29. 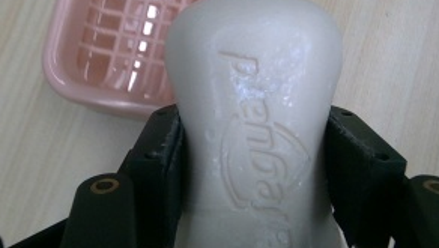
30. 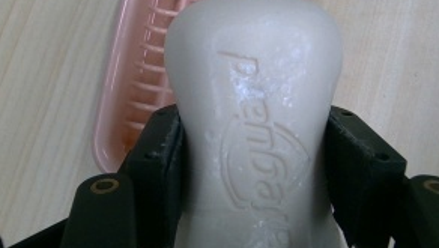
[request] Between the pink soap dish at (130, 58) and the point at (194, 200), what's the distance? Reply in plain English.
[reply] About 99 mm.
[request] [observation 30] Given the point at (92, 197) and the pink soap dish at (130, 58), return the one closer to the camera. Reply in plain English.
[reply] Going with the point at (92, 197).
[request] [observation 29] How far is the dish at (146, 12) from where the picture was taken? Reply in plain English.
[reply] That's 157 mm.
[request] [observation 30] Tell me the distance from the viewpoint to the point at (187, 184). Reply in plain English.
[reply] 79 mm.
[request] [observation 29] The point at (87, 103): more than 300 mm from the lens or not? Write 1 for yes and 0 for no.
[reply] 0
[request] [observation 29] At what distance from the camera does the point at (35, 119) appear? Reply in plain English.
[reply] It's roughly 169 mm from the lens.
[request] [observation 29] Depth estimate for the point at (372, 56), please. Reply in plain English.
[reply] Approximately 167 mm.
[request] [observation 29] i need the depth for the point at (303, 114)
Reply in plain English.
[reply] About 74 mm.
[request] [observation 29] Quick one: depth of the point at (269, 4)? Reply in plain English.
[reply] I'd say 79 mm.
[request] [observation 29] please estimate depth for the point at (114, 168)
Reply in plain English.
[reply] Close to 166 mm.
